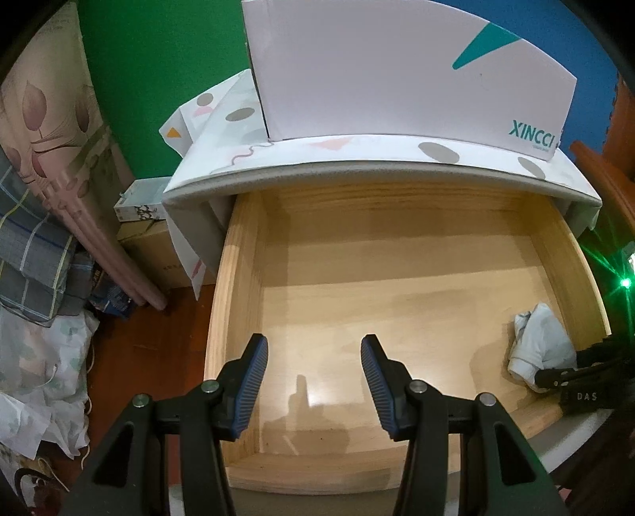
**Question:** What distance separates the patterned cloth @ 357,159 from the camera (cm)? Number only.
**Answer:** 12.9

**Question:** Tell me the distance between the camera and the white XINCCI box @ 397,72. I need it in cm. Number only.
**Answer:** 10.5

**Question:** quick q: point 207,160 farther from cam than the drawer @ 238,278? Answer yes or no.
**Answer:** No

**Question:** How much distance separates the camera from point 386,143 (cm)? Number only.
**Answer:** 13.8

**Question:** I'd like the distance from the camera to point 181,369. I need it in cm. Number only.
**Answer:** 49.2

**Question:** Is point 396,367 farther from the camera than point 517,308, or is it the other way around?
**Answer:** point 517,308

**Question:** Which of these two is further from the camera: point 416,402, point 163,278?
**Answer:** point 163,278

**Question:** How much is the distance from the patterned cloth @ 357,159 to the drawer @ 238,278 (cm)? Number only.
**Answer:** 11.9

